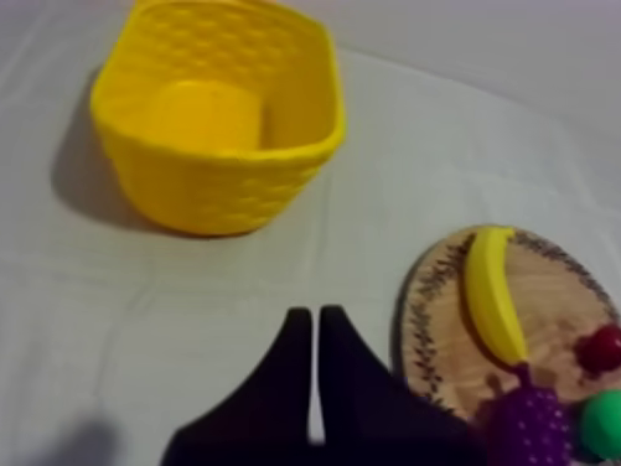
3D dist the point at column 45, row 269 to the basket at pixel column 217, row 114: 24.0 centimeters
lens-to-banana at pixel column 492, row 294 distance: 40.7 centimeters
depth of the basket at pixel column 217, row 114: 48.6 centimeters
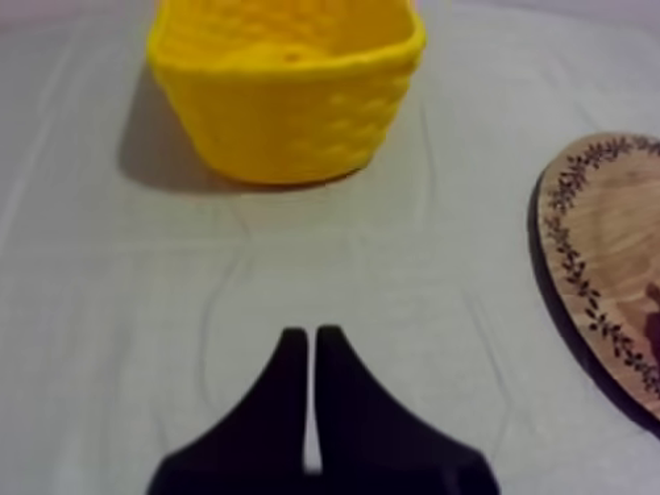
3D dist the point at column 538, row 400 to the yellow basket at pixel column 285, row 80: 24.3 centimeters
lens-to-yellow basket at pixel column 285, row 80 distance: 28.7 centimeters
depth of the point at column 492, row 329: 31.2 centimeters
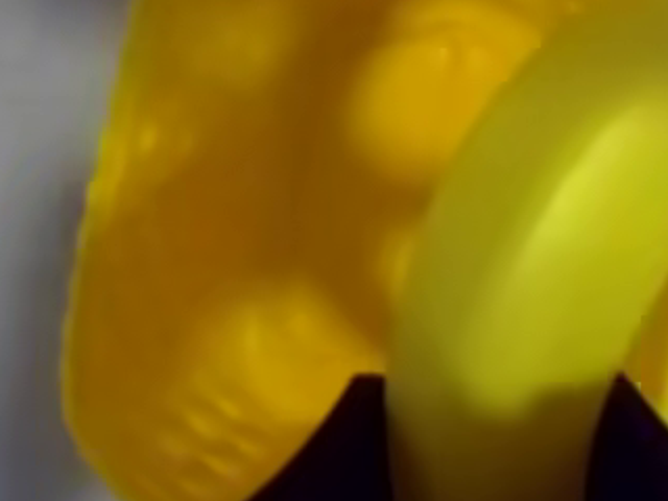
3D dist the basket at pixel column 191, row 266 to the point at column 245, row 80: 7.5 centimeters
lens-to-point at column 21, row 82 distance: 37.5 centimeters
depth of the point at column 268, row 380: 32.0 centimeters
